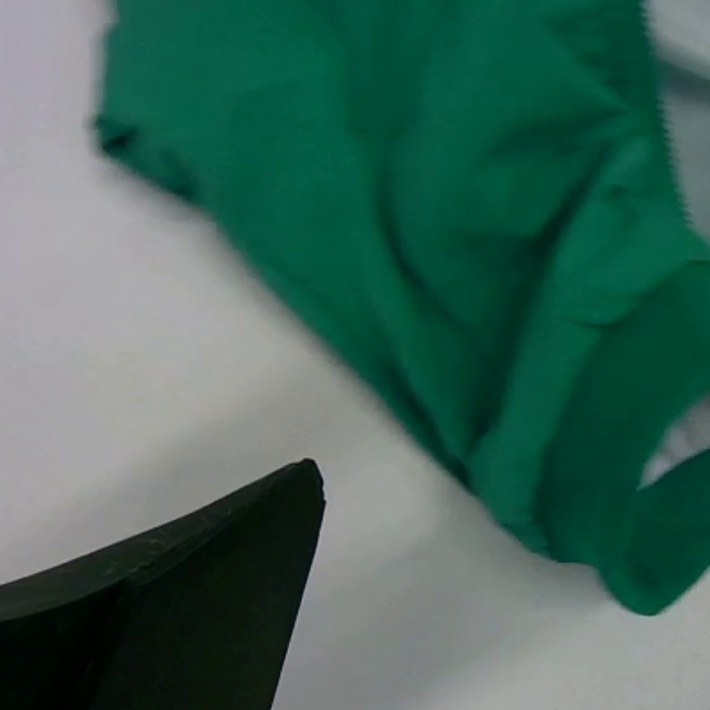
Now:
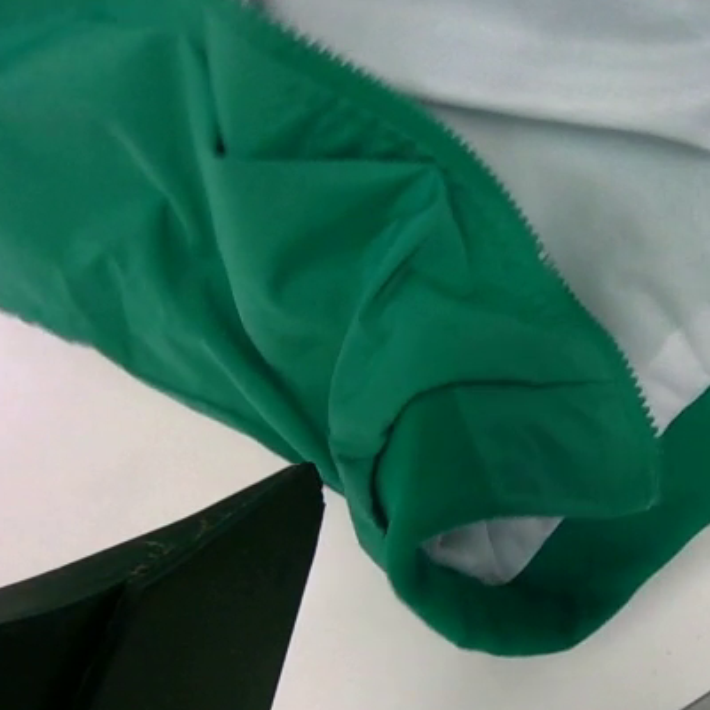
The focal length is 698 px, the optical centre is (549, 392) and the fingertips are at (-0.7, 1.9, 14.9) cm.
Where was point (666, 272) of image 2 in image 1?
out of view
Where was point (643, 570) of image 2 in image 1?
out of view
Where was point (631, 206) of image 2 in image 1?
out of view
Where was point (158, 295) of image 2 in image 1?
[329, 146]
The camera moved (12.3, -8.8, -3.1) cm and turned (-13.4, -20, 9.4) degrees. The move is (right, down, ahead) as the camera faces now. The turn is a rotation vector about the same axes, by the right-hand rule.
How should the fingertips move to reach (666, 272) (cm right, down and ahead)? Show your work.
Same point in image 1: out of view, so can't triangulate
Estimated depth ≈ 21.3 cm
Right of the camera = (x - centre x) × depth / focal length = (666 - 549) × 21.3 / 698 = 3.6 cm
Down from the camera = (y - centre y) × depth / focal length = (272 - 392) × 21.3 / 698 = -3.7 cm
From the fingertips = (right, down, depth) - fingertips = (3.6, -3.7, 21.3) - (-0.7, 1.9, 14.9) = (4.3, -5.6, 6.4) cm
Is that point where the fingertips would close? no
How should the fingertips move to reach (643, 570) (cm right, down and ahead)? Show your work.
Same point in image 1: out of view, so can't triangulate
Estimated depth ≈ 26.6 cm
Right of the camera = (x - centre x) × depth / focal length = (643 - 549) × 26.6 / 698 = 3.6 cm
Down from the camera = (y - centre y) × depth / focal length = (570 - 392) × 26.6 / 698 = 6.8 cm
From the fingertips = (right, down, depth) - fingertips = (3.6, 6.8, 26.6) - (-0.7, 1.9, 14.9) = (4.3, 4.9, 11.7) cm
Is that point where the fingertips would close? no
